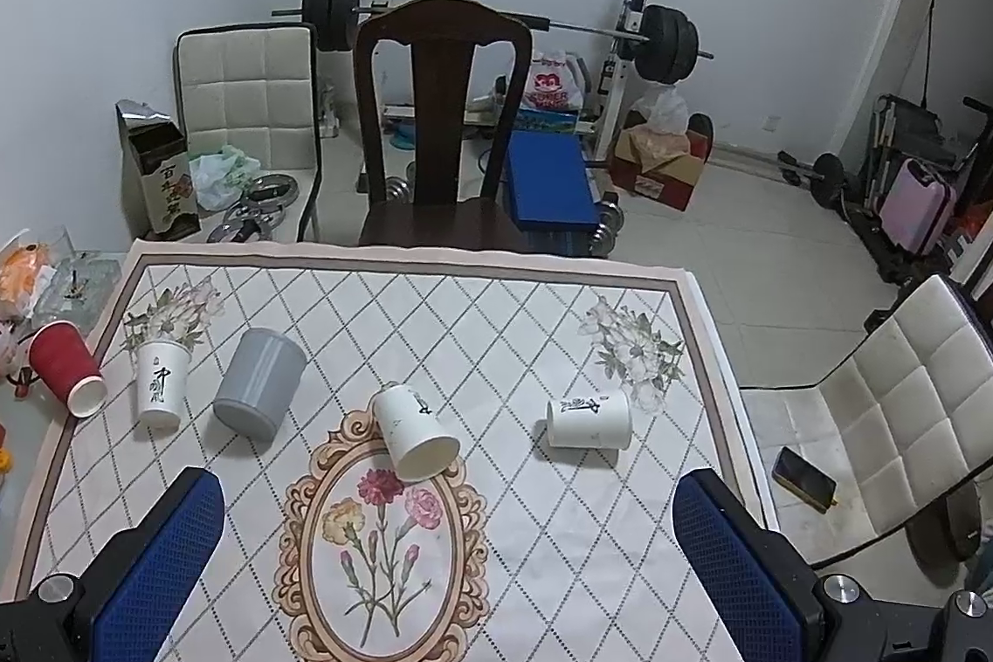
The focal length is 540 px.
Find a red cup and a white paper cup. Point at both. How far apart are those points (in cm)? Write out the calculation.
Red cup: at (61, 357), depth ≈ 54.0 cm
White paper cup: at (420, 448), depth ≈ 52.6 cm
Difference in the image plane ≈ 45.9 cm
Depth difference = 54.0 − 52.6 = 1.4 cm
Total distance = √(difference in the image plane² + depth difference²) = √(45.9² + 1.4²) = 45.9 cm
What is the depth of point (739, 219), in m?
2.233
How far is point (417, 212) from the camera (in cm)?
140.0
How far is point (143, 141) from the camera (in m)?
1.040
